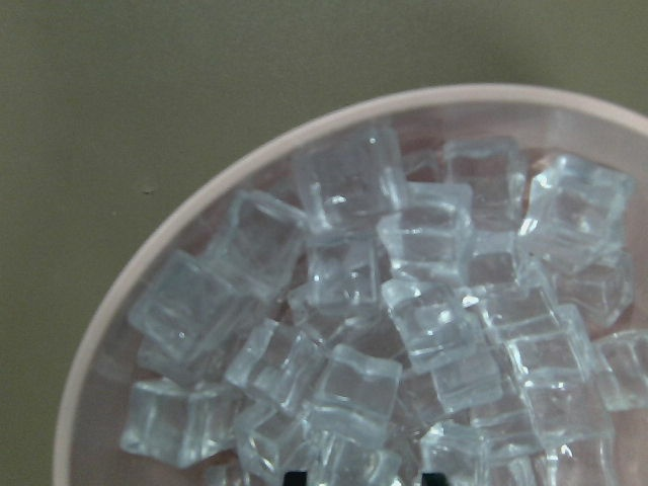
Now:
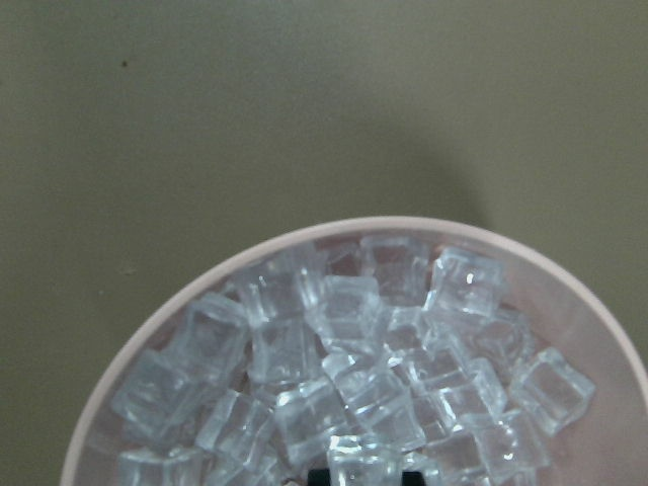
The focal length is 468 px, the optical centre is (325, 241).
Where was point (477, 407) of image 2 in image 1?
[561, 360]
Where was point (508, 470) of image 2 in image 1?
[585, 437]
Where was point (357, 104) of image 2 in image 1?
out of view
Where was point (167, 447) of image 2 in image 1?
[191, 380]
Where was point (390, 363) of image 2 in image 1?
[464, 303]
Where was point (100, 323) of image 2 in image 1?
[112, 239]
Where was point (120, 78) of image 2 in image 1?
out of view
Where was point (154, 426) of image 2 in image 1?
[183, 349]
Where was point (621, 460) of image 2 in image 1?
out of view
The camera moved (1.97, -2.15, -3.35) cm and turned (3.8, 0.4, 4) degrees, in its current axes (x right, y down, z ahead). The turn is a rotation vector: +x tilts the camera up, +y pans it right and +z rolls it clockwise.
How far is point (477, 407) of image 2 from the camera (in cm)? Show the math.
Same point in image 1: (561, 360)
Lens distortion: small
With the camera's turn undone = (561, 360) rotated by (-3.8, -0.4, -4) degrees = (570, 376)
Shift in x = 570 − 477 = 93 px
Pixels from centre = 570 − 325 = 245 px
Depth = (focal length × move right − pixels from centre × move ahead) / shift = (468 × 1.97 − 245 × (-3.35)) / 93 = (921.96 − (-820.75)) / 93 = 1742.71 / 93 = 18.7 cm
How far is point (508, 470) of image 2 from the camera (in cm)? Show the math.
Same point in image 1: (585, 437)
Lens distortion: small
With the camera's turn undone = (585, 437) rotated by (-3.8, -0.4, -4) degrees = (603, 454)
Shift in x = 603 − 508 = 95 px
Pixels from centre = 603 − 325 = 278 px
Depth = (focal length × move right − pixels from centre × move ahead) / shift = (468 × 1.97 − 278 × (-3.35)) / 95 = (921.96 − (-931.3)) / 95 = 1853.26 / 95 = 19.5 cm
